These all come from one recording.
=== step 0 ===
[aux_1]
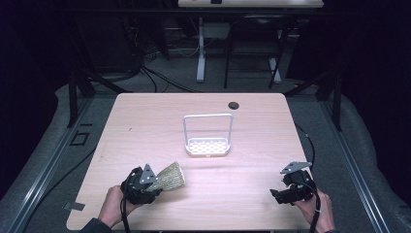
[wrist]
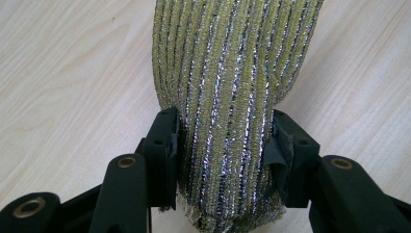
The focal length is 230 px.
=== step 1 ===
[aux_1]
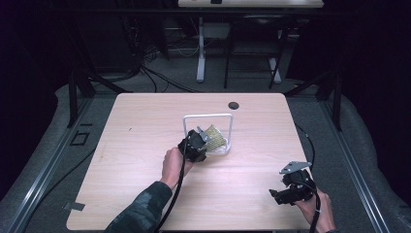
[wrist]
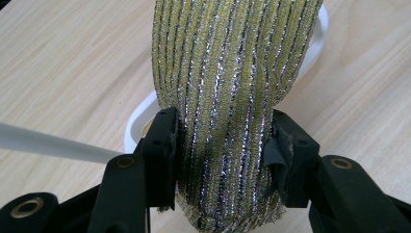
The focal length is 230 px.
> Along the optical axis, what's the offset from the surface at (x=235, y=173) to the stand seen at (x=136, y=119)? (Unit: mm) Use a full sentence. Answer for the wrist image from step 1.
Compared with the surface at (x=235, y=173), the stand seen at (x=136, y=119) is farther from the lens by 77 mm.
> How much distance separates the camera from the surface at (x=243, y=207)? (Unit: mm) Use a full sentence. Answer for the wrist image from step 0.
The camera is separated from the surface at (x=243, y=207) by 82 mm.
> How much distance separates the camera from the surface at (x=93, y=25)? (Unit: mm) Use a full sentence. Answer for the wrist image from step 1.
The range from the camera to the surface at (x=93, y=25) is 232 mm.
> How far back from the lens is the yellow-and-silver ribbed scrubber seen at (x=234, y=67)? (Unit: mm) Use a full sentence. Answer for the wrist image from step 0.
The distance from the camera to the yellow-and-silver ribbed scrubber seen at (x=234, y=67) is 78 mm.
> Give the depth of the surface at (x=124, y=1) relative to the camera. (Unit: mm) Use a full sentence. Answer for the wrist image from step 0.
Measured from the camera, the surface at (x=124, y=1) is 188 mm away.
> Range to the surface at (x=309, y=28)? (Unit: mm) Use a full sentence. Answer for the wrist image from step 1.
The depth of the surface at (x=309, y=28) is 81 mm.
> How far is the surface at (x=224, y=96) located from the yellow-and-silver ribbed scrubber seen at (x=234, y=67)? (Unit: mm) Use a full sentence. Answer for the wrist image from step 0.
The estimated distance from the yellow-and-silver ribbed scrubber seen at (x=234, y=67) to the surface at (x=224, y=96) is 11 mm.
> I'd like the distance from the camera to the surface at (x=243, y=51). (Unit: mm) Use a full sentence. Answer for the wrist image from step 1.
Relative to the camera, the surface at (x=243, y=51) sits at a depth of 78 mm.
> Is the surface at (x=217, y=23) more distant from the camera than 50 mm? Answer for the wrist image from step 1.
yes
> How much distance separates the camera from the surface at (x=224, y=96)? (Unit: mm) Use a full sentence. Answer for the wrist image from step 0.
Measured from the camera, the surface at (x=224, y=96) is 80 mm away.
